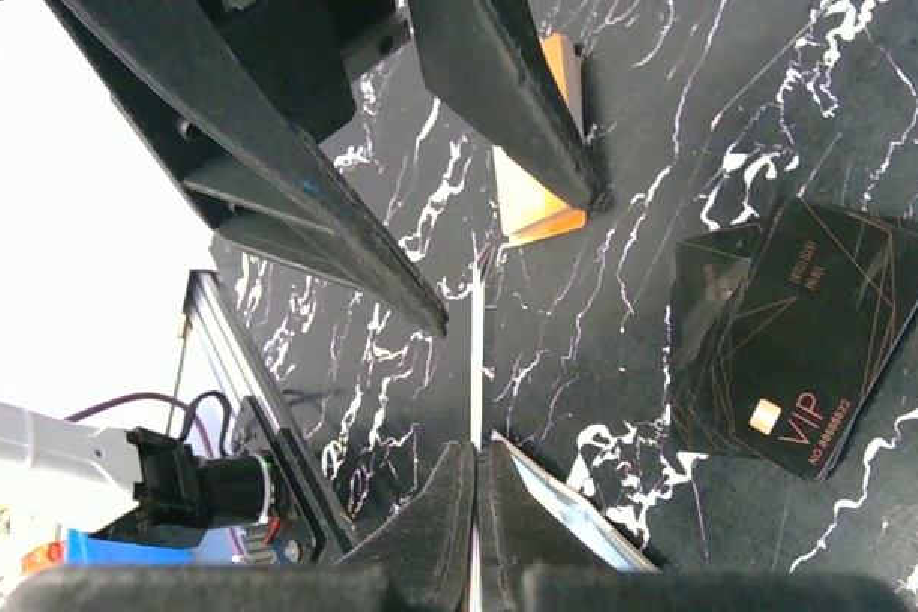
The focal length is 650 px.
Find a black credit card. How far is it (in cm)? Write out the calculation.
Position in the image: (843, 266)
Opposite edges: (749, 451), (868, 216)
Apparent span = √((868 − 749)² + (451 − 216)²) = 263 px
Physical span ≈ 8.9 cm
Distance = focal length × physical span / apparent span = 650 × 8.9 / 263 = 22.0 cm
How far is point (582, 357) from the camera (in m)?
0.314
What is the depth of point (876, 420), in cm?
21.5
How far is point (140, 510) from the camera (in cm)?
48.7
